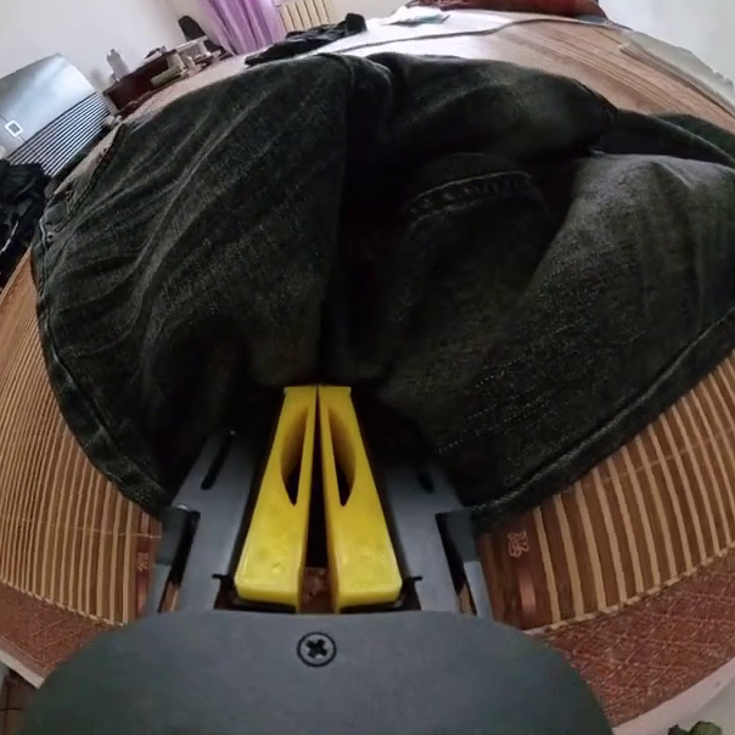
1. I'd like to know the distance between the surface at (6, 358) and the surface at (358, 523). Use cm.
Roughly 55 centimetres in a straight line.
2. Who's closer to the camera, the surface at (26, 564) or the surface at (358, 523)?
Should be the surface at (358, 523).
3. Of the surface at (125, 573) and the surface at (280, 511), is the latter farther from the camera? (Y/N)
N
4. Estimate depth: the surface at (37, 501). Use cm.
About 18 centimetres from the camera.
5. Given 10 centimetres, is the surface at (274, 594) nearer the camera than that? (Y/N)
Y
6. What's the distance between the surface at (37, 501) and the surface at (280, 511)? Use cm.
Close to 29 centimetres.
7. the depth at the surface at (6, 358)? Use cm.
The surface at (6, 358) sits about 31 centimetres away.
